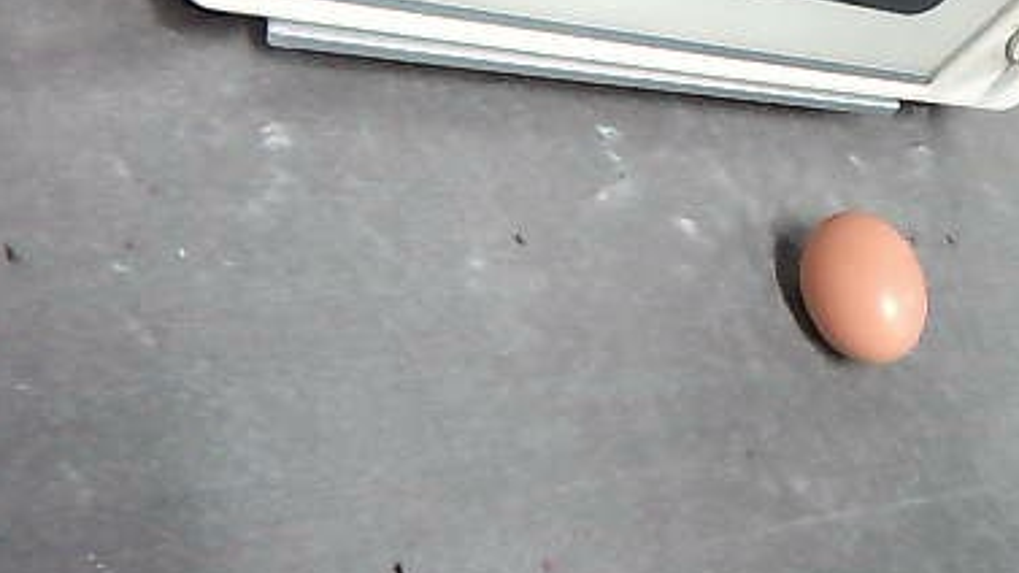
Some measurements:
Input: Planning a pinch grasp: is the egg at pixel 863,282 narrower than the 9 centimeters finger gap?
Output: yes
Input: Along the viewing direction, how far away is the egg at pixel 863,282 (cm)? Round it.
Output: roughly 44 centimeters
